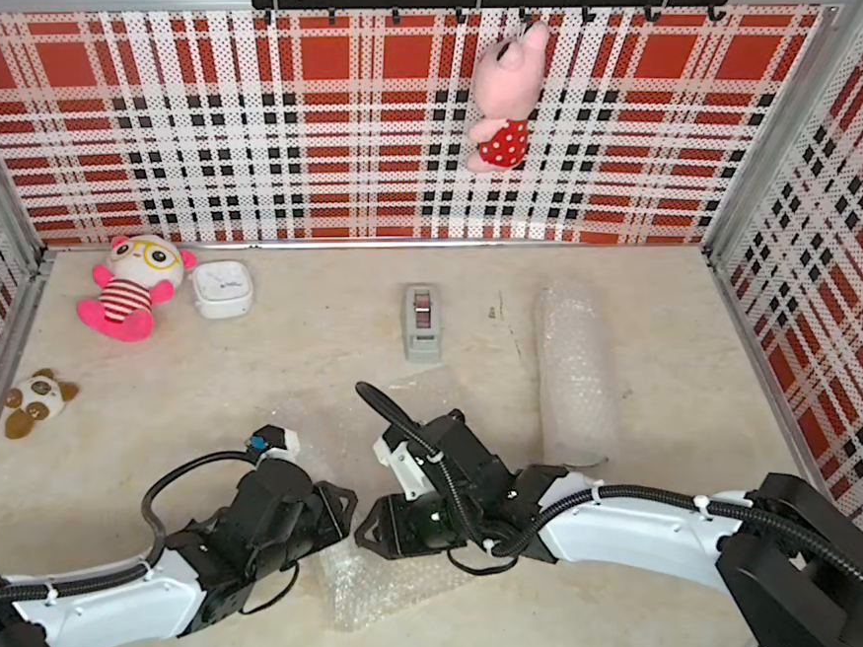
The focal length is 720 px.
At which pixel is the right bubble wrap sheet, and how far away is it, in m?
(578, 404), 0.936 m
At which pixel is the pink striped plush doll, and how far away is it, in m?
(141, 272), 1.118 m
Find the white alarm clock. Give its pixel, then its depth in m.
(224, 286), 1.141 m
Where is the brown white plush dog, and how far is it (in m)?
(40, 396), 1.011 m
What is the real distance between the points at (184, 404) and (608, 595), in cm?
60.9
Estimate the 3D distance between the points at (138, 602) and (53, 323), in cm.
71.0
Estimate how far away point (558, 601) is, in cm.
87.0
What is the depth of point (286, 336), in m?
1.119
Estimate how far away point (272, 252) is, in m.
1.290
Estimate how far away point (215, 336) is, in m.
1.118
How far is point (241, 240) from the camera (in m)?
1.290
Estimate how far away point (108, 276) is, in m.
1.113
